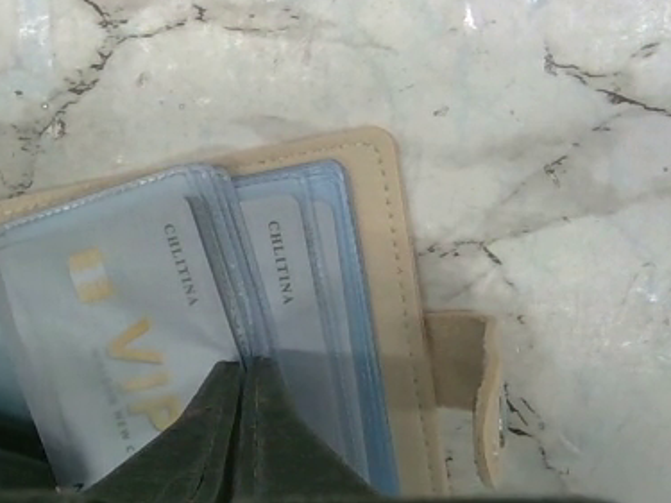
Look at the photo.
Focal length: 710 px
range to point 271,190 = 0.147 m
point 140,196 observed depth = 0.146 m
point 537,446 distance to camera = 0.158 m
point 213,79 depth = 0.150 m
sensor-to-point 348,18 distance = 0.145 m
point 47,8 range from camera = 0.151 m
